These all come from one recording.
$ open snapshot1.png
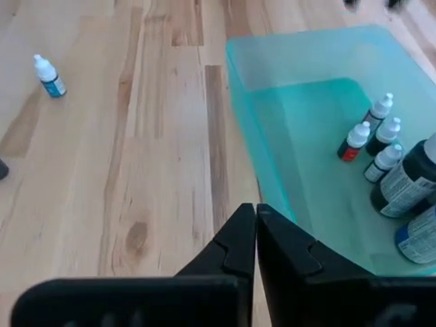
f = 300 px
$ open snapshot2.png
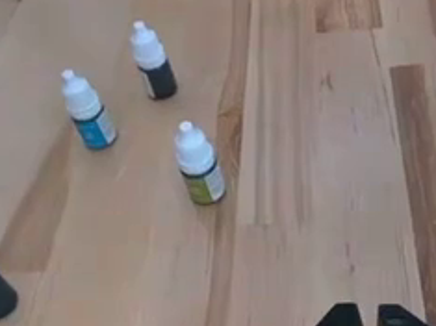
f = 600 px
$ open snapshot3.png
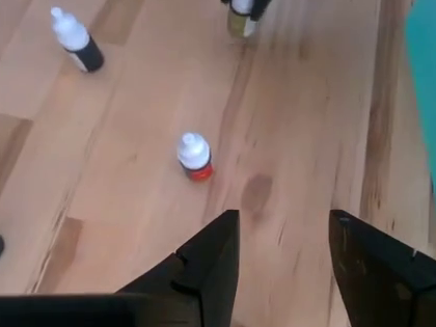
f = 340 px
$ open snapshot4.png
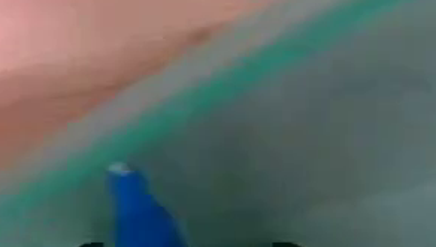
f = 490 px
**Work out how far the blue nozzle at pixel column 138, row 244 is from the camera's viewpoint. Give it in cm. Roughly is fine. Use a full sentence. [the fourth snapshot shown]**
Relative to the camera, the blue nozzle at pixel column 138, row 244 sits at a depth of 9 cm.

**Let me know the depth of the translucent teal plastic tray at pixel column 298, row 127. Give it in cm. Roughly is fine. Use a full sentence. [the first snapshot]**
From where the picture was taken, the translucent teal plastic tray at pixel column 298, row 127 is about 32 cm away.

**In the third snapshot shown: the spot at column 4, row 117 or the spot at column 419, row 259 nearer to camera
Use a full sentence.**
Of the spot at column 4, row 117 and the spot at column 419, row 259, the lower depth value goes to the spot at column 419, row 259.

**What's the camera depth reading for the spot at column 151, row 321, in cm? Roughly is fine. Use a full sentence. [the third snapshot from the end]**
The range from the camera to the spot at column 151, row 321 is 28 cm.

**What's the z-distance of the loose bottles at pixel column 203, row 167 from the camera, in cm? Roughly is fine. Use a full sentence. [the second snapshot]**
The distance from the camera to the loose bottles at pixel column 203, row 167 is 30 cm.

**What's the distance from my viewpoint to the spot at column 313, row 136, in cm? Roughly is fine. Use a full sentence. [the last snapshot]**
The camera is separated from the spot at column 313, row 136 by 11 cm.

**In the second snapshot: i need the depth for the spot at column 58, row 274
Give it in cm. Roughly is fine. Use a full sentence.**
The z-distance from the camera to the spot at column 58, row 274 is 31 cm.

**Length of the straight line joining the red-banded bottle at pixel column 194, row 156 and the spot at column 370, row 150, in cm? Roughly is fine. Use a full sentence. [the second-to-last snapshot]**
The 3D distance between the red-banded bottle at pixel column 194, row 156 and the spot at column 370, row 150 comes to 12 cm.

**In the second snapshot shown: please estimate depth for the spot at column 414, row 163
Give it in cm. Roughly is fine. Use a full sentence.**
The range from the camera to the spot at column 414, row 163 is 31 cm.

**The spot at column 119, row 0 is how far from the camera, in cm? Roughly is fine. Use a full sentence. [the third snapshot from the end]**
The distance from the camera to the spot at column 119, row 0 is 47 cm.

